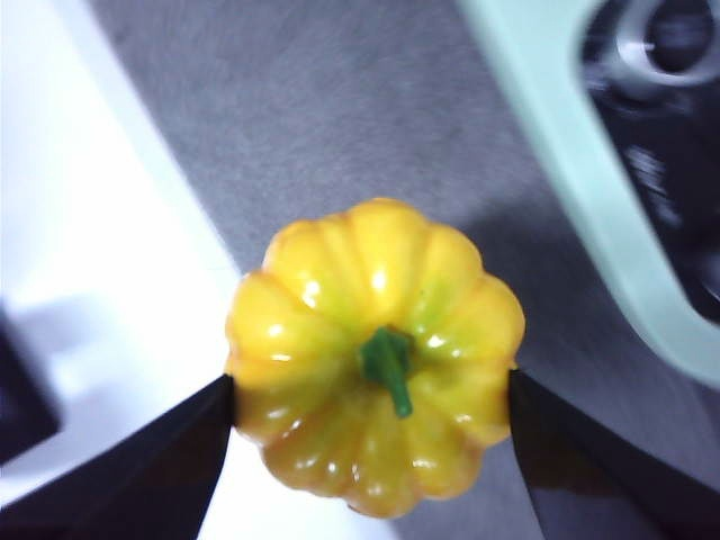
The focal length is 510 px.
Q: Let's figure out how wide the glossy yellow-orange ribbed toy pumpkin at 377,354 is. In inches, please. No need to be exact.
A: 3 in
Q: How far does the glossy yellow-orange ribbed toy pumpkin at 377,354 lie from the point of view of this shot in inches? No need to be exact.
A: 4 in
